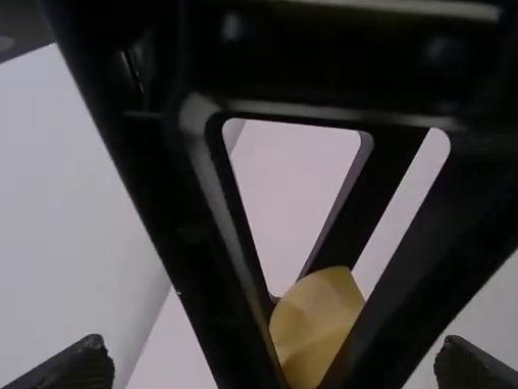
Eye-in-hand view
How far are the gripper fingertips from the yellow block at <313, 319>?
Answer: 1.8 cm
